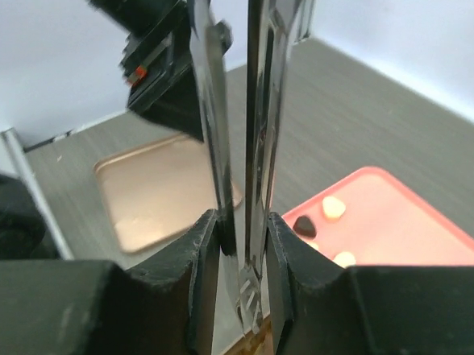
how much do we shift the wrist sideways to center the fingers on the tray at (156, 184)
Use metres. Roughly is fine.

From here, 0.14 metres left.

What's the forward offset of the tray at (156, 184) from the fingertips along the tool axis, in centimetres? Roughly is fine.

23 centimetres from the fingertips.

